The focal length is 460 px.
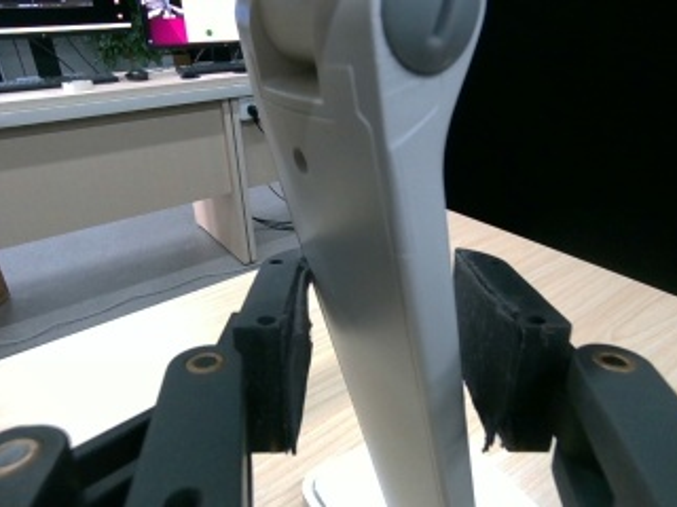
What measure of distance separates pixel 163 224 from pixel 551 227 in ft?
6.175

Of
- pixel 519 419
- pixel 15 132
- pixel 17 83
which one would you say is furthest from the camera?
pixel 17 83

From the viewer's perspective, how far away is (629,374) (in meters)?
0.073

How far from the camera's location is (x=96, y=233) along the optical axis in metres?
2.356

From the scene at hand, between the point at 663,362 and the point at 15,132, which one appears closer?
the point at 663,362

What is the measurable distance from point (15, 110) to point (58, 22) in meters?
0.546

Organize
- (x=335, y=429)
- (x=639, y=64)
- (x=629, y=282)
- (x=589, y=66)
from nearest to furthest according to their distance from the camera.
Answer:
(x=335, y=429)
(x=629, y=282)
(x=639, y=64)
(x=589, y=66)

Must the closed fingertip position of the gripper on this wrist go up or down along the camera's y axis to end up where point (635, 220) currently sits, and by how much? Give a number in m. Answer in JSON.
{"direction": "up", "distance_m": 0.091}

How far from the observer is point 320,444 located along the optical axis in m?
0.347

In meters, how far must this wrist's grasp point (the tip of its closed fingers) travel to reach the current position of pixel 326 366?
0.327

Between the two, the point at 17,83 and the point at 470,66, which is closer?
the point at 470,66

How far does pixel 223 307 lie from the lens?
516 millimetres

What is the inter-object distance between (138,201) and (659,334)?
1577 mm

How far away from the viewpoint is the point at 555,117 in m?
1.222

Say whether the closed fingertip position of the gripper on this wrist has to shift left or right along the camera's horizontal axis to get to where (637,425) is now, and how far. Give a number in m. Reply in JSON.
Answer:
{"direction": "right", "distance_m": 0.030}

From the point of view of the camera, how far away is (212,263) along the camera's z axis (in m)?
2.019

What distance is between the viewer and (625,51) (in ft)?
3.447

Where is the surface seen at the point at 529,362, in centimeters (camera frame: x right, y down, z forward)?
(3.4, 2.0, 8.2)

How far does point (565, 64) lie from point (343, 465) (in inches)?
47.49

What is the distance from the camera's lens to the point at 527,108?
4.175 feet

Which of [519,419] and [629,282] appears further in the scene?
[629,282]

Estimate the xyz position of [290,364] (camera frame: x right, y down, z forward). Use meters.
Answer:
(-0.009, 0.022, 0.091)

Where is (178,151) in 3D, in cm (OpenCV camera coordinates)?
(-56.3, -36.2, 162.4)

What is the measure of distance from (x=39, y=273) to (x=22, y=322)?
15.10 inches

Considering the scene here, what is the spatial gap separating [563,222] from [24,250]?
7.623 feet

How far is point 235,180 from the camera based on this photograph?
179.4 centimetres

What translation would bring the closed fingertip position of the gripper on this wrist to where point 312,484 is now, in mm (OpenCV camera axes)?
(-28, 141, 180)
